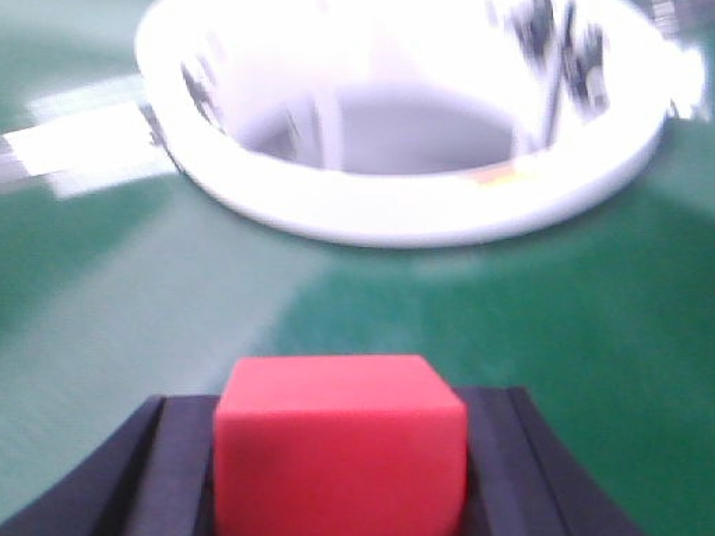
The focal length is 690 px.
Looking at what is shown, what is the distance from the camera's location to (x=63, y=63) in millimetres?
902

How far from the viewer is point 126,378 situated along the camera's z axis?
51.5 centimetres

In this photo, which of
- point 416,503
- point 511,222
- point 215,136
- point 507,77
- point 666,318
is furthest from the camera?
point 507,77

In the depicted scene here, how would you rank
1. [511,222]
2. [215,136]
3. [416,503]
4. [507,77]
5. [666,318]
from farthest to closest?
[507,77] → [215,136] → [511,222] → [666,318] → [416,503]

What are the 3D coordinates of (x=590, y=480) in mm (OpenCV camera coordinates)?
(33, 30, 100)

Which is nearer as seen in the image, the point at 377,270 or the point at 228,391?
the point at 228,391

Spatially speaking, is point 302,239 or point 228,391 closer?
point 228,391

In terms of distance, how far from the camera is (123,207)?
0.67 meters

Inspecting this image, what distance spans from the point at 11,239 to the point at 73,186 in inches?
3.45

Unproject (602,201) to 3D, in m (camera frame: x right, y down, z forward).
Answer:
(0.225, -0.061, 0.643)

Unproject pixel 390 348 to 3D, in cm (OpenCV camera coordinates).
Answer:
(2.5, 6.1, 52.7)

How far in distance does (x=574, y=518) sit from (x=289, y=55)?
106.7 cm

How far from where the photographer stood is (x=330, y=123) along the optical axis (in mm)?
1035

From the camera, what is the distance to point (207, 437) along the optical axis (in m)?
0.10

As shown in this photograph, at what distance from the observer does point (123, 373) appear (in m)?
0.52

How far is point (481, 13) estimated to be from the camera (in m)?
1.01

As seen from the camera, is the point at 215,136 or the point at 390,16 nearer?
the point at 215,136

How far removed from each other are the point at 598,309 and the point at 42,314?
450 mm

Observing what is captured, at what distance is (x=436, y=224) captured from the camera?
23.57 inches

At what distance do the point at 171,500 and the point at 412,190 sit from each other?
1.698 ft

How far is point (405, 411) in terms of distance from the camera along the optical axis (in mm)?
98

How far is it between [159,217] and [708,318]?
1.574 ft

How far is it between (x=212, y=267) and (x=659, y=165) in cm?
43.8
